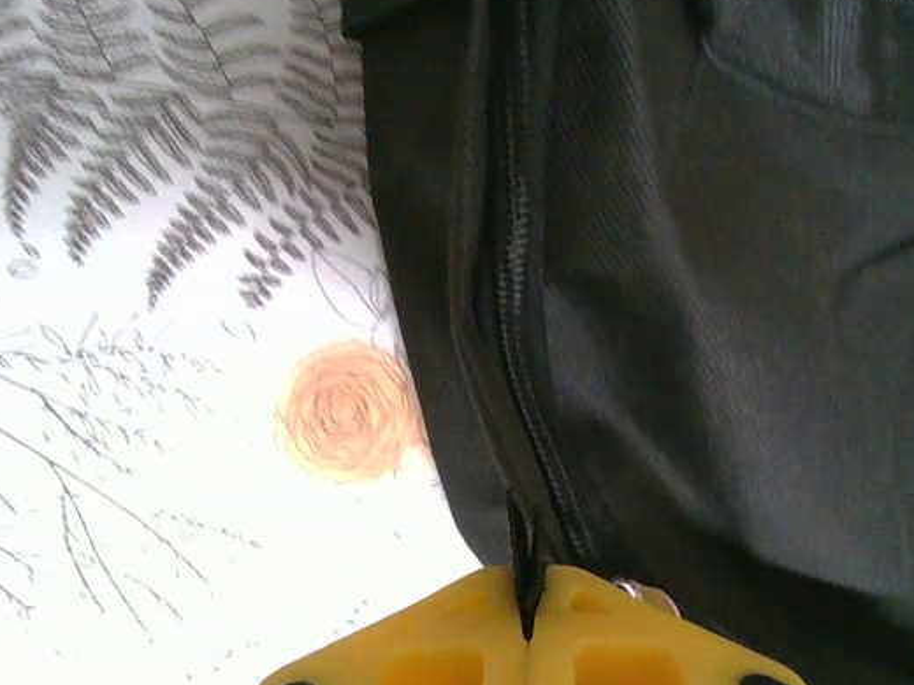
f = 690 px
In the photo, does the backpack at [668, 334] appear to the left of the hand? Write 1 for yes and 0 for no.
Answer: 0
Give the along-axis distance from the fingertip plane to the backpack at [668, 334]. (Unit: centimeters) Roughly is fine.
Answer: About 6 centimeters.
